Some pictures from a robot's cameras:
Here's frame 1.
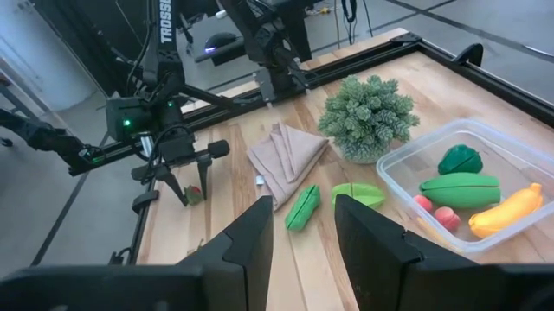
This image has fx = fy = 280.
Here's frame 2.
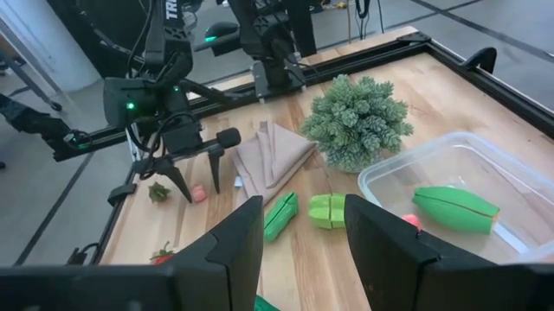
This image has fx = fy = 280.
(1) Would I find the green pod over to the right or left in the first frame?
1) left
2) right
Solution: 2
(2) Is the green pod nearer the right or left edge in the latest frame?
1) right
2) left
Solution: 1
